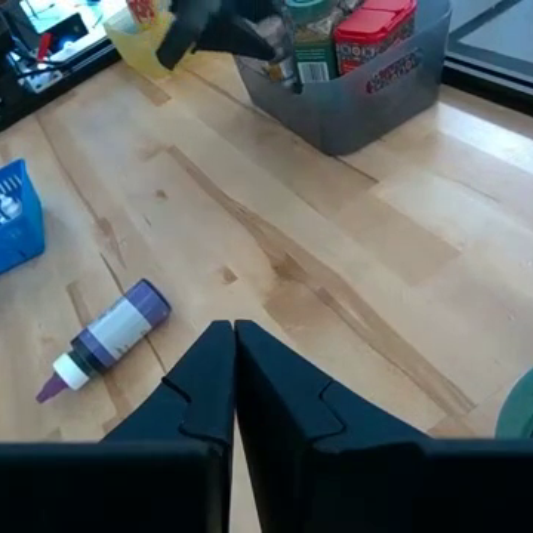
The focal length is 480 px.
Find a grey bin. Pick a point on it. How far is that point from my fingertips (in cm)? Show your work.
Where the fingertips would meet: pixel (245, 348), depth: about 10.9 cm
Grey bin: pixel (341, 116), depth: about 40.0 cm
Forward = object depth - fingertip depth = 40.0 - 10.9 = 29.1 cm
Right of the fingertips: about 10.9 cm
Down from the fingertips: about -14.5 cm
Straight-line distance = sqrt(forward^2 + right^2 + down^2) = sqrt(29.1^2 + 10.9^2 + (-14.5)^2) = 34.3 cm
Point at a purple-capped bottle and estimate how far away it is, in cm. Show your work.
Location: (141, 310)
Opposite edges: (37, 400), (158, 293)
Size in pixels = sqrt((158 - 37)^2 + (400 - 293)^2) = 162 px
Real size: about 12.0 cm
Distance = focal length * real size / size in pixels = 480 * 12.0 / 162 = 35.6 cm
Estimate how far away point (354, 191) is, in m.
0.404
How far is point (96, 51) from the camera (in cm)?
78.0
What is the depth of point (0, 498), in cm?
3.5
